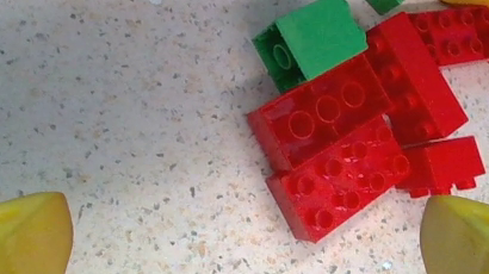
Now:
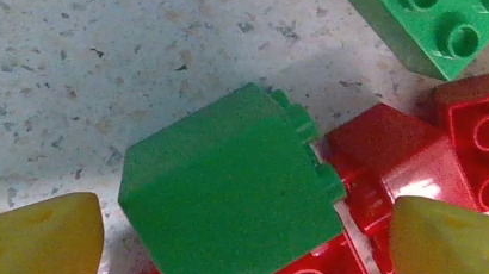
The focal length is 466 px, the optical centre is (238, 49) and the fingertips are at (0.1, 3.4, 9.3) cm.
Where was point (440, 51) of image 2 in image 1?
out of view
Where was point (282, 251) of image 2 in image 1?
[344, 51]
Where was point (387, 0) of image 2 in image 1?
out of view
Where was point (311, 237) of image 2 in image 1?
[356, 46]
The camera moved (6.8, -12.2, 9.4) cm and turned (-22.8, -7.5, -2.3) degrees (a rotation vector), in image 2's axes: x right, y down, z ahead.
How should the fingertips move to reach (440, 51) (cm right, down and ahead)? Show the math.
In image 1: out of view, so can't triangulate
Depth ≈ 11.3 cm
Right of the camera = (x - centre x) · depth / focal length = (440 - 238) · 11.3 / 466 = 4.9 cm
Down from the camera = (y - centre y) · depth / focal length = (51 - 49) · 11.3 / 466 = 0.0 cm
Offset = (right, down, depth) - fingertips = (4.9, 0.0, 11.3) - (0.1, 3.4, 9.3) = (4.8, -3.4, 2.0) cm
Would closing now pinch that exact spot? no
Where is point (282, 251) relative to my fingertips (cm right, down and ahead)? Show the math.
In image 1: (344, 51)
Lens distortion: small
Without the rotation = (344, 51) rotated by (22.8, 7.5, 2.3) degrees = (427, -143)
Shift in y = -143 - 251 = -394 px
Pixels from centre = -143 - 49 = -192 px
Depth = (focal length · move down - pixels from centre · move ahead) / shift = (466 · (-12.2) - (-192) · 9.4) / (-394) = (-5685.2 - (-1804.8)) / (-394) = -3880.4 / (-394) = 9.8 cm
Right of the camera = (x - centre x) · depth / focal length = (282 - 238) · 9.8 / 466 = 0.9 cm
Down from the camera = (y - centre y) · depth / focal length = (251 - 49) · 9.8 / 466 = 4.2 cm
Offset = (right, down, depth) - fingertips = (0.9, 4.2, 9.8) - (0.1, 3.4, 9.3) = (0.8, 0.8, 0.5) cm
Would closing now pinch that exact spot? maybe
